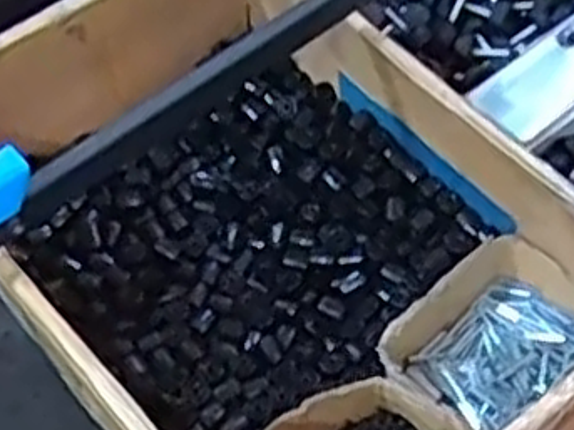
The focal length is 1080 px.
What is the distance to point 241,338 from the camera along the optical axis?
89.2cm

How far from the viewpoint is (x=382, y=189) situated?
0.91 metres

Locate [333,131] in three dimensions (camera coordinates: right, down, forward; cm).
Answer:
(4.2, -7.3, 95.8)

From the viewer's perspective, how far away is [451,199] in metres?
0.90

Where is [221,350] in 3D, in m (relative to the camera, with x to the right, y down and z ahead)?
(-0.053, 0.111, 0.888)

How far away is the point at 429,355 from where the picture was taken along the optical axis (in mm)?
862

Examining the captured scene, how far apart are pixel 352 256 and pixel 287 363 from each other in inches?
4.31

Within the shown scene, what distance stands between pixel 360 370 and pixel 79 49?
14.18 inches

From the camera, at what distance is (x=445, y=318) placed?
0.84 m

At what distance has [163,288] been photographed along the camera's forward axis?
3.015ft

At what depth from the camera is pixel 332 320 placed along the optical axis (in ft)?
2.91

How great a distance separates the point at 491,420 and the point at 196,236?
309 millimetres

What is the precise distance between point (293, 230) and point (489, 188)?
182 millimetres

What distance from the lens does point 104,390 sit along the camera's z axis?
688 millimetres

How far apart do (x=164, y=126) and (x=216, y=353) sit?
224 mm

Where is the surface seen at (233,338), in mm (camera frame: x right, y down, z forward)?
(-43, 102, 892)

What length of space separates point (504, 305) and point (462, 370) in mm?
70

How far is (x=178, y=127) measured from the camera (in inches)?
39.04
